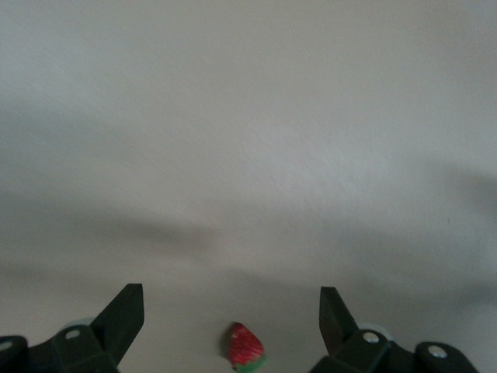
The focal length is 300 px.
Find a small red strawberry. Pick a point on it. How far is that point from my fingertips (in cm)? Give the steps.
Where the fingertips would meet: at (232, 303), depth ≈ 16.4 cm
Small red strawberry: at (247, 357), depth ≈ 23.6 cm
Forward = object depth − fingertip depth = 23.6 − 16.4 = 7.2 cm
Right of the fingertips ≈ 0.7 cm
Down from the fingertips ≈ 7.0 cm
Straight-line distance = √(forward² + right² + down²) = √(7.2² + 0.7² + 7.0²) = 10.1 cm
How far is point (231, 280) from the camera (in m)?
0.255
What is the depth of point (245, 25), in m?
0.233
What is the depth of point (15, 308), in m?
0.220
